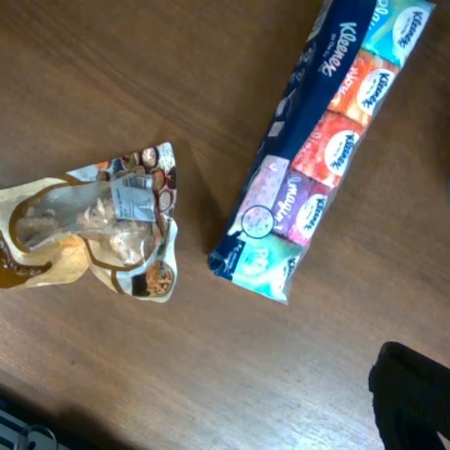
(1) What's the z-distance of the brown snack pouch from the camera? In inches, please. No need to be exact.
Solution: 14 inches
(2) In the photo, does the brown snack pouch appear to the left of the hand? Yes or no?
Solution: yes
